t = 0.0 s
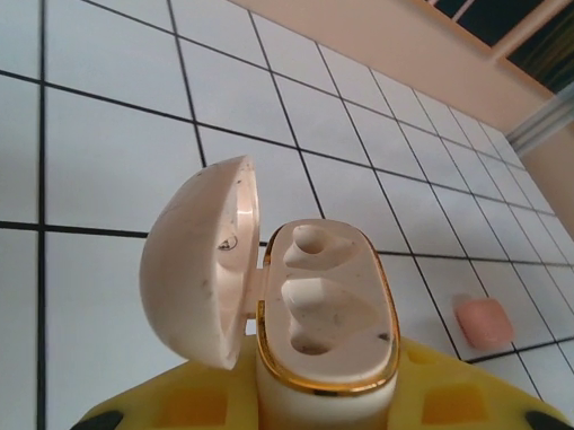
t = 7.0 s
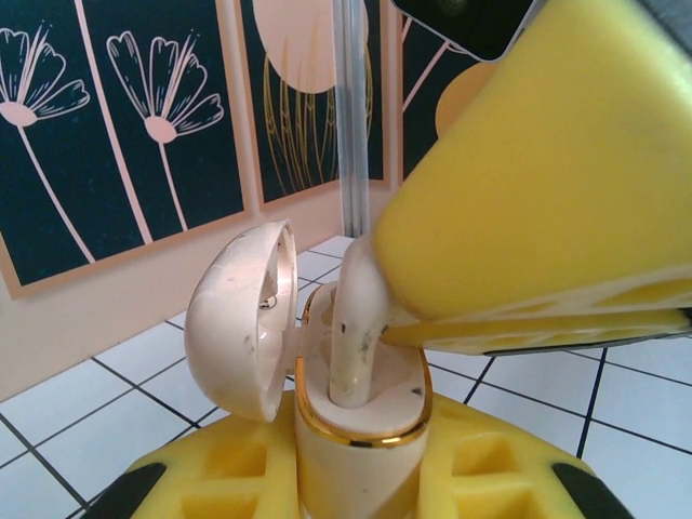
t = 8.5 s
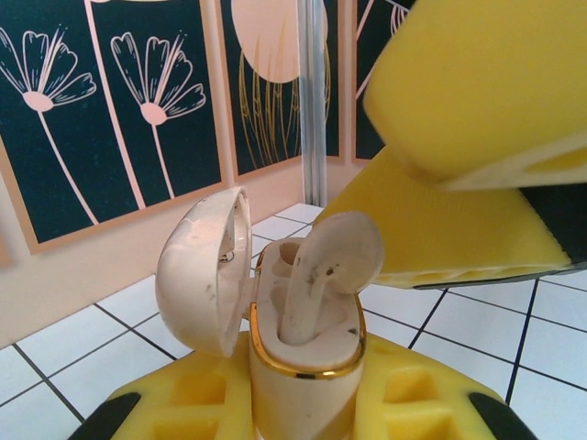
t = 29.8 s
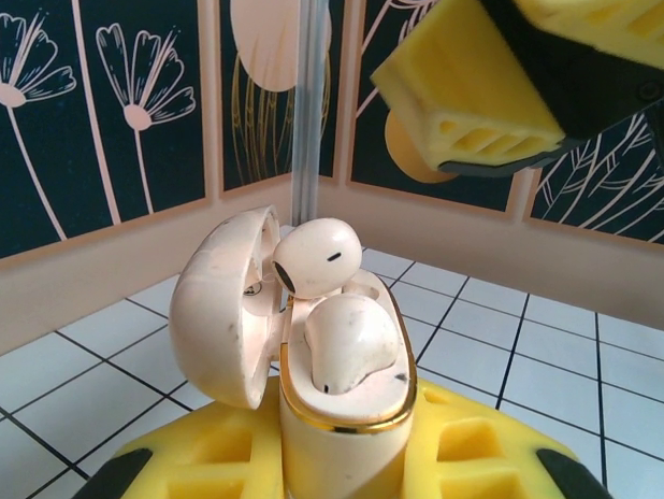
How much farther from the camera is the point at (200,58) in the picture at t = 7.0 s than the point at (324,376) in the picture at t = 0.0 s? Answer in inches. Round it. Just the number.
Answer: 19
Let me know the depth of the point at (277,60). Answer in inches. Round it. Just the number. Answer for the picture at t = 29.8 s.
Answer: 30
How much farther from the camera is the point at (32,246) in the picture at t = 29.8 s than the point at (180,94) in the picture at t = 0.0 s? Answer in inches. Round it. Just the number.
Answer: 5
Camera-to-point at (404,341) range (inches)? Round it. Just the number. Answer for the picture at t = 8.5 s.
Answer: 16
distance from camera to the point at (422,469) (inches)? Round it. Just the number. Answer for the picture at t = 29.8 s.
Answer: 2
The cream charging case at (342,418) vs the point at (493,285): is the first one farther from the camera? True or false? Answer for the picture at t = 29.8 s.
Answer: False
